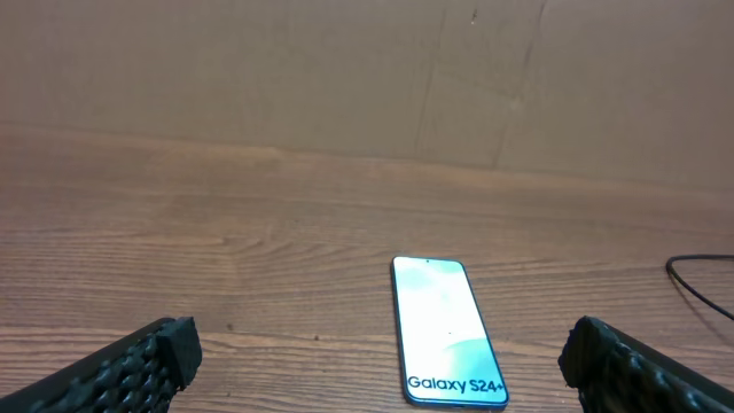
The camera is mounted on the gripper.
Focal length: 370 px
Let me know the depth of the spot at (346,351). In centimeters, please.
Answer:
28.7 centimeters
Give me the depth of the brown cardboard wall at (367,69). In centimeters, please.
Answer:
56.2 centimeters
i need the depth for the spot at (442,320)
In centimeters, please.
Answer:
31.7 centimeters
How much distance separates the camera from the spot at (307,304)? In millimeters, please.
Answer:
324 millimeters
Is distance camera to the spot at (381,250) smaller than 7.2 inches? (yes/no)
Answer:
no
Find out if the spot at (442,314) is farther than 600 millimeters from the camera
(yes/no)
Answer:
no
